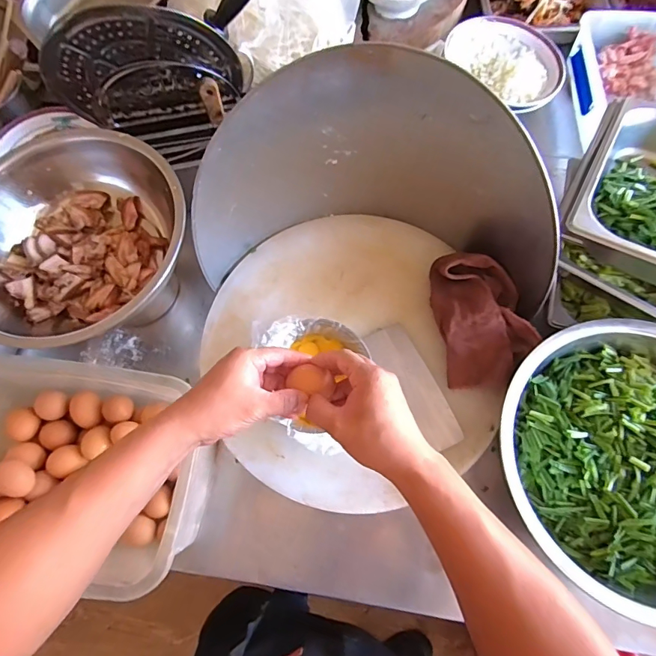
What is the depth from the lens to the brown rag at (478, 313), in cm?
63.7
